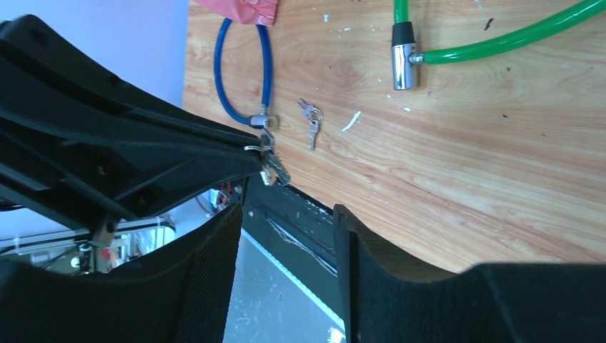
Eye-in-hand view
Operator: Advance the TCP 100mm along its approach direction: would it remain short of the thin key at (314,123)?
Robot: yes
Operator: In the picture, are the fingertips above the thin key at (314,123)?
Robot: no
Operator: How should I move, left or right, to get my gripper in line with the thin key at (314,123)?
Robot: right
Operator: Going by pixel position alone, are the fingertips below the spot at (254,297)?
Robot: no
